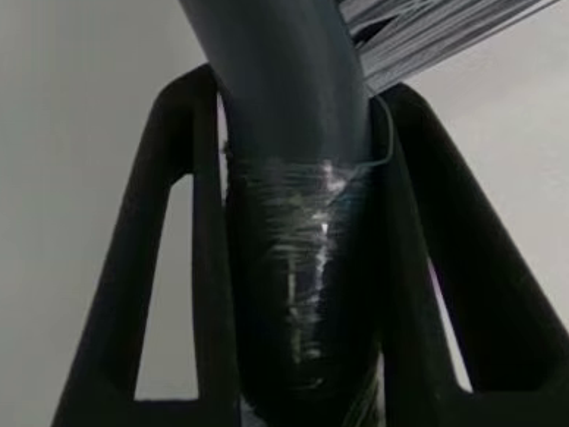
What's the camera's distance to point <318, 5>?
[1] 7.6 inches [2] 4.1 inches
2
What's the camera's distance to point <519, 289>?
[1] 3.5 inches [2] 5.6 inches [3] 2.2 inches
1
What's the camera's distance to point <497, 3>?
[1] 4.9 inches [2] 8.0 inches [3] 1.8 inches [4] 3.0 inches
1
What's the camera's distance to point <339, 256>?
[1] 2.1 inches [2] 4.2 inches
2
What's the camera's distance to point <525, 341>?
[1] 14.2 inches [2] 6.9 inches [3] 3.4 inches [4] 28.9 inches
3
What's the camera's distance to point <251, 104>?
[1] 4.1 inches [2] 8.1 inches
1
